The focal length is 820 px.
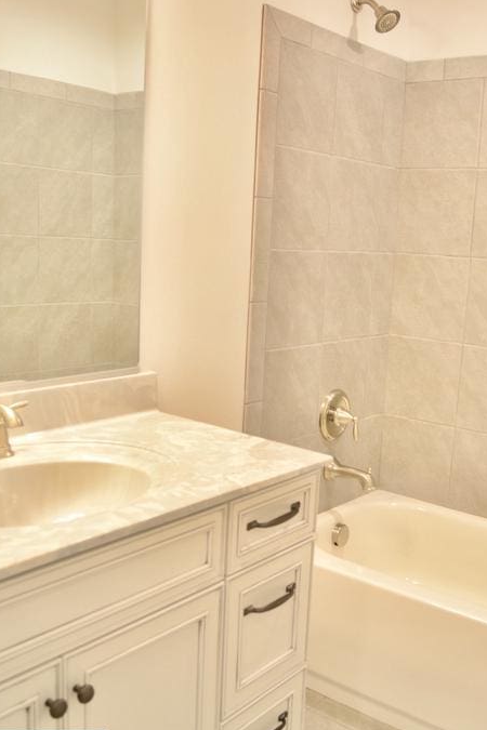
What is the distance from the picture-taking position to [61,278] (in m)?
1.98

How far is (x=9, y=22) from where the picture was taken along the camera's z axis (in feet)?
5.78

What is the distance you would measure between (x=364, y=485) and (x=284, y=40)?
1.32m

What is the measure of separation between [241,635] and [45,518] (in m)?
0.46

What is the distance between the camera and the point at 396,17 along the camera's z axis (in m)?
2.46

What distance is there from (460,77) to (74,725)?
230 cm

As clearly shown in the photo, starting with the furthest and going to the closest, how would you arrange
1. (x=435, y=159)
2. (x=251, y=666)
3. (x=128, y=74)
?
(x=435, y=159)
(x=128, y=74)
(x=251, y=666)

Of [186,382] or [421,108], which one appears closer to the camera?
[186,382]

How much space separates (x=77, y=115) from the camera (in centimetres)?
196

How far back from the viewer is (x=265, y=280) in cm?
229

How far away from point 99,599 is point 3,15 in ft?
4.06

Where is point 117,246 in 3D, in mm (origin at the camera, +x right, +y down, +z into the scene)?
(-327, -309, 2118)

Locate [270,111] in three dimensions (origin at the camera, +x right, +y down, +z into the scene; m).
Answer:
(0.07, -0.69, 2.22)

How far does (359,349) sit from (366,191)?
534 millimetres

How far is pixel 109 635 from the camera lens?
4.41ft

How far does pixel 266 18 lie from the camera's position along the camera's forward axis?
217 cm

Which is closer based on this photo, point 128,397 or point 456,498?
point 128,397

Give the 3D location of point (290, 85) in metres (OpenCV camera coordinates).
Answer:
(0.13, -0.79, 2.31)

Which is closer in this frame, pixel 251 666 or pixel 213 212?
pixel 251 666

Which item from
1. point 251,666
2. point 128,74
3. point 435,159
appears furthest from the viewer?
point 435,159

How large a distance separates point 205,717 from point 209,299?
110 cm

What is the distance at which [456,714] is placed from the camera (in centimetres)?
215

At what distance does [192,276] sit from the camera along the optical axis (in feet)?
7.39
